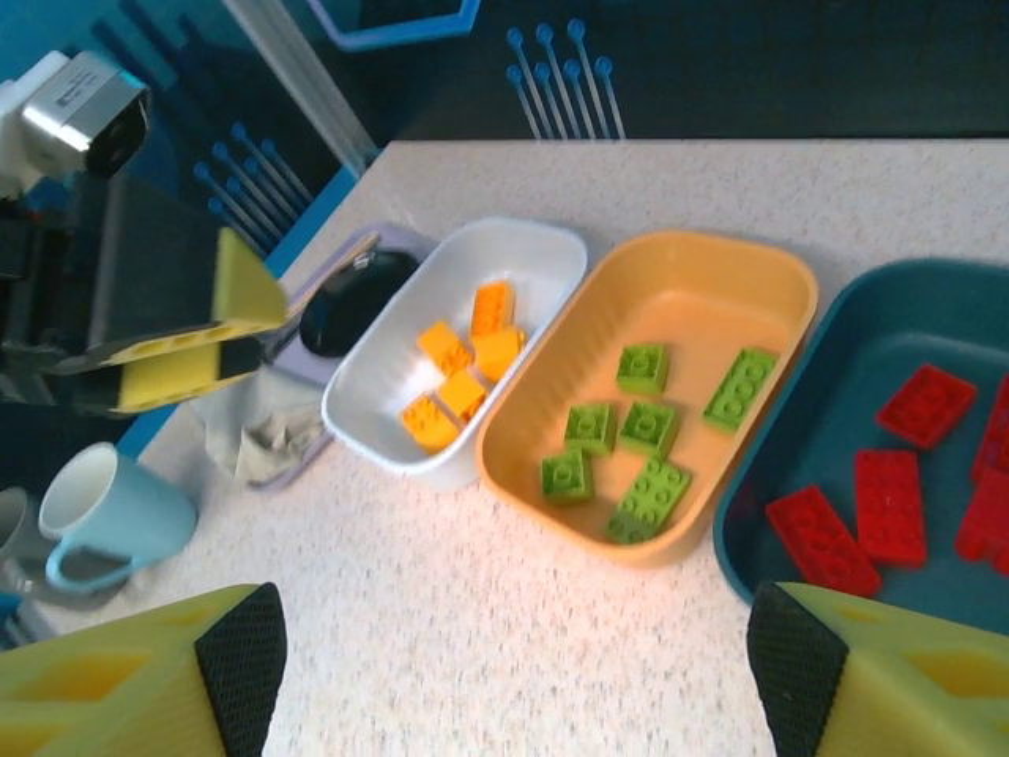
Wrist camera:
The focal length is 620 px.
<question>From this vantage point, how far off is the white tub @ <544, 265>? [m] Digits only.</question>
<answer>0.571</answer>
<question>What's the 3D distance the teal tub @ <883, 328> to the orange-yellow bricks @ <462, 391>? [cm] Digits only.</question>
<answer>30.7</answer>
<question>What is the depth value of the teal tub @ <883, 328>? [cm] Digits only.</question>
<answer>40.9</answer>
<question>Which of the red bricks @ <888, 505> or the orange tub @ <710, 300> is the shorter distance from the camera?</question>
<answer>red bricks</answer>
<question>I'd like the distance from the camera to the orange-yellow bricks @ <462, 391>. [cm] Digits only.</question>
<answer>50.6</answer>
